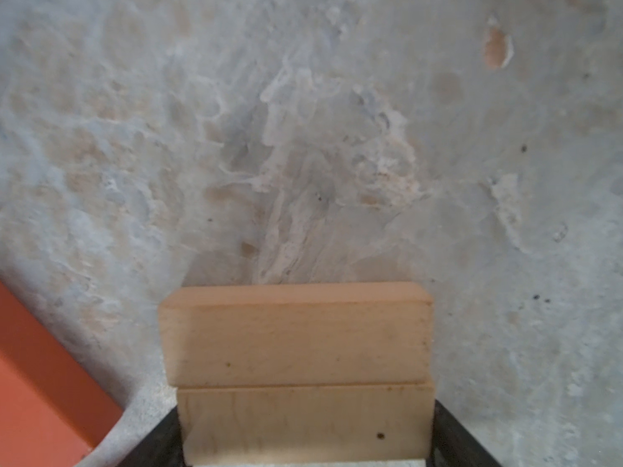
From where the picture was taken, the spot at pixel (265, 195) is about 9 centimetres away.
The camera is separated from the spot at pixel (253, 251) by 9 centimetres.
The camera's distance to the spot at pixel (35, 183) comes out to 8 centimetres.
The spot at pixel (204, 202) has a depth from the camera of 9 centimetres.
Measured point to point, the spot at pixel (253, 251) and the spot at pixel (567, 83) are 10 centimetres apart.
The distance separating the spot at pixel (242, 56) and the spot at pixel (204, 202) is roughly 4 centimetres.
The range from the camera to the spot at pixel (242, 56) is 8 centimetres.
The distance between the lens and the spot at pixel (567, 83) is 8 centimetres.
